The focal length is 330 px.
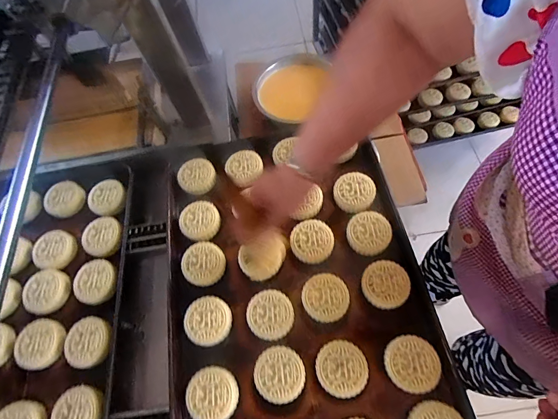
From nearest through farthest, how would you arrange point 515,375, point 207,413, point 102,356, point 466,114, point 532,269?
point 532,269 < point 207,413 < point 102,356 < point 515,375 < point 466,114

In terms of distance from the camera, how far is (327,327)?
499mm

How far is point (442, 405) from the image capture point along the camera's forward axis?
426 mm

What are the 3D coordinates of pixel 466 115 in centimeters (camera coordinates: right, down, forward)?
(69.8, -35.0, 120.8)

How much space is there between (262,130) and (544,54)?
0.748 m

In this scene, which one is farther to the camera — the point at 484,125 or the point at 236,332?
the point at 484,125

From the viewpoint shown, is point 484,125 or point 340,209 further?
point 484,125

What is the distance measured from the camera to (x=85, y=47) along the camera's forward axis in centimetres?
60.1

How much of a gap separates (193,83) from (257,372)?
658mm

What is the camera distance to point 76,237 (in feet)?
2.056

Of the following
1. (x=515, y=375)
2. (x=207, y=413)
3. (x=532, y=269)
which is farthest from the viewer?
(x=515, y=375)

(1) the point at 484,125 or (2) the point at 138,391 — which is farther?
(1) the point at 484,125

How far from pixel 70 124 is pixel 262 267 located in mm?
510

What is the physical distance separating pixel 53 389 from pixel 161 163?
0.417 m

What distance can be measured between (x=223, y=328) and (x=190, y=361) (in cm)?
6.9

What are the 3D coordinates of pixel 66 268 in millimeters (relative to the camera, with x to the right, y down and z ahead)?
(-396, 109, 605)

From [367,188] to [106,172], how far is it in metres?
0.533

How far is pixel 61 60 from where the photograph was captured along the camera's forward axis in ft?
1.968

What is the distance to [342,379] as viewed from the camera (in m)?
0.452

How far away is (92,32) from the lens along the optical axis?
22.73 inches

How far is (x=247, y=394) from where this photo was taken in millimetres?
472

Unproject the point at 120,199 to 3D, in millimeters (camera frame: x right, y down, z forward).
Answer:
(-309, -20, 635)

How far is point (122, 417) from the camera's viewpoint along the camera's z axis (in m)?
0.487
